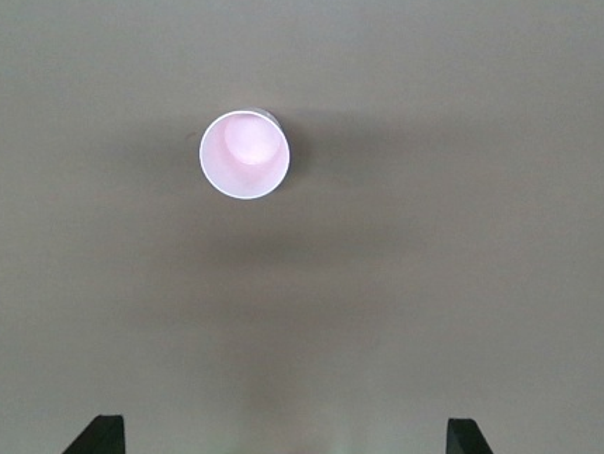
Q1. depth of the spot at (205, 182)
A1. Approx. 55.5 centimeters.

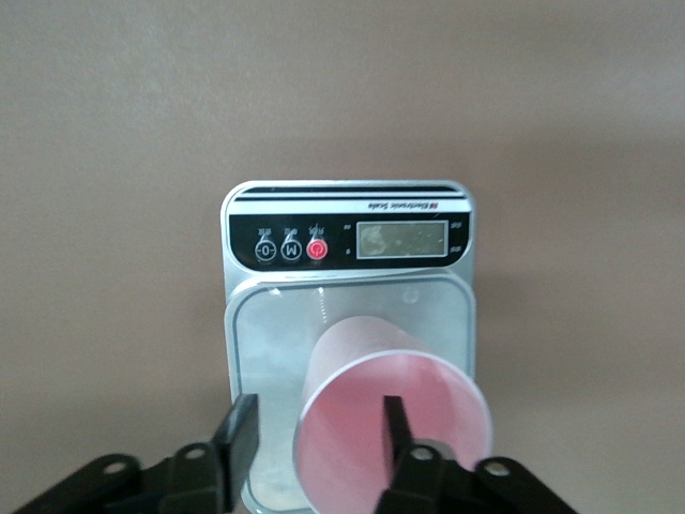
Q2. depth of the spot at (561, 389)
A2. Approx. 29.9 centimeters.

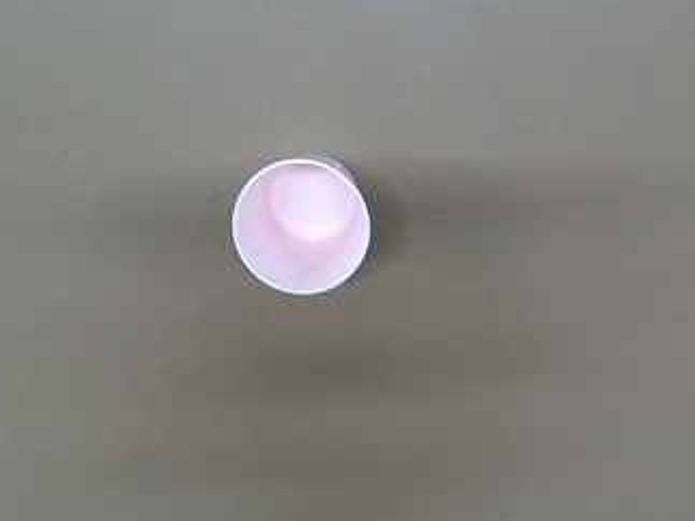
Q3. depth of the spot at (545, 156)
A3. Approx. 53.1 centimeters.

